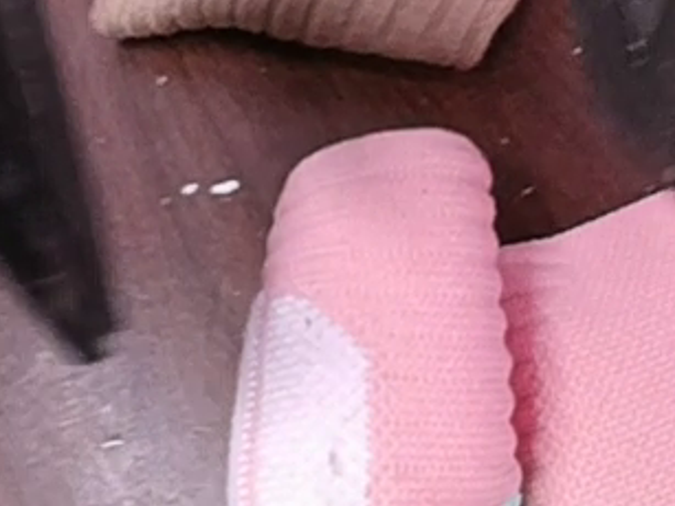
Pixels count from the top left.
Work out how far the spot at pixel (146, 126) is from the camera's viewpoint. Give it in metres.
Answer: Around 0.144 m.
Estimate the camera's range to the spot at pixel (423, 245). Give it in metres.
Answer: Around 0.090 m.
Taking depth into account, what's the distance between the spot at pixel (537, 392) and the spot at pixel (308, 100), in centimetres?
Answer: Around 6.8 cm.
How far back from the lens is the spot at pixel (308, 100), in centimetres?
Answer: Around 13.8 cm.
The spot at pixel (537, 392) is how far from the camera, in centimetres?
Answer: Around 10.5 cm.
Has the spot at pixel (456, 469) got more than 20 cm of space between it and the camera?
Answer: No.
